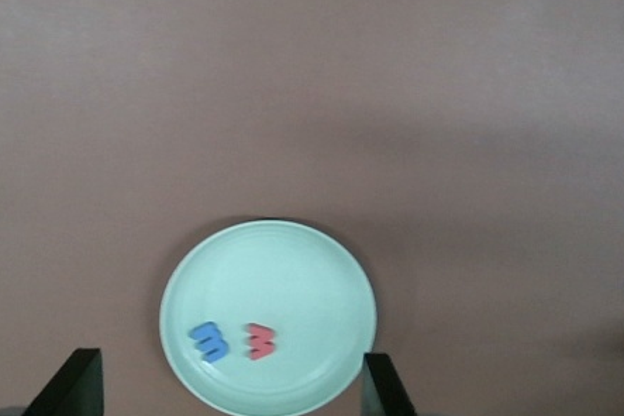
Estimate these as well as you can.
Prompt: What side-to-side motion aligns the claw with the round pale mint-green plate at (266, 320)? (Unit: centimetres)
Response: Maybe 1.0 cm to the right.

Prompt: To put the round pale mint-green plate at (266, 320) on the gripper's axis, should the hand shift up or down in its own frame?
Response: Move down.

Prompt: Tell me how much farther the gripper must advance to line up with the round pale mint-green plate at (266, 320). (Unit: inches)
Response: About 14.1 in.

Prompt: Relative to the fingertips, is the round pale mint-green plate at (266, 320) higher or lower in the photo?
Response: The round pale mint-green plate at (266, 320) is higher in the photo.

